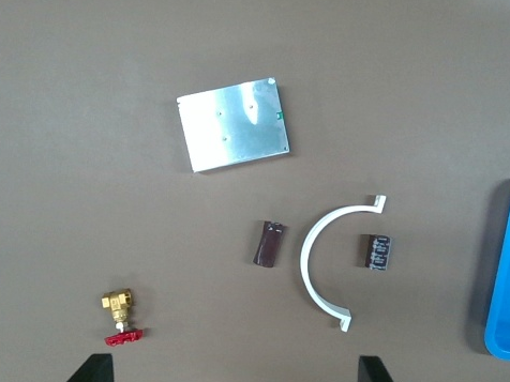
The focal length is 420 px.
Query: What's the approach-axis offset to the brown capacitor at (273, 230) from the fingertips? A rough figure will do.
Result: 41 cm
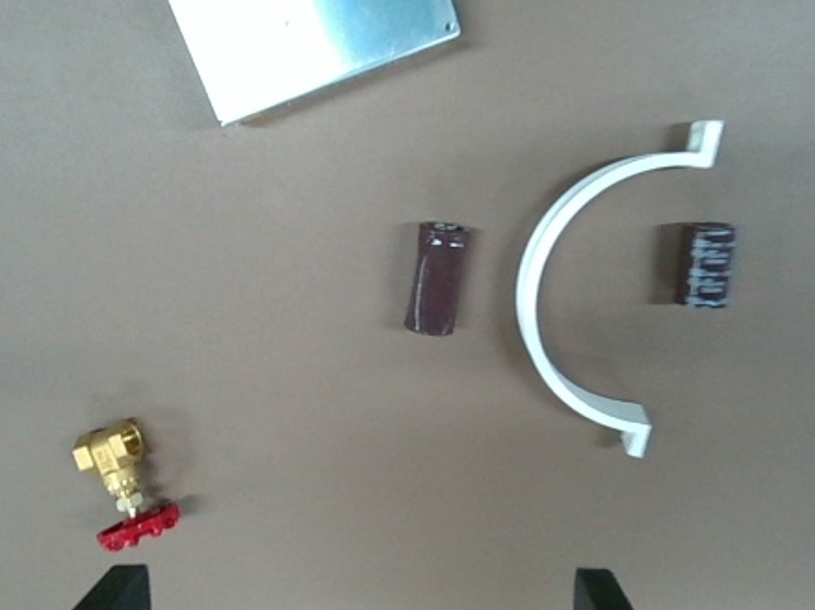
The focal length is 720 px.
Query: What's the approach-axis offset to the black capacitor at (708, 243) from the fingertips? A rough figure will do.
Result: 24 cm
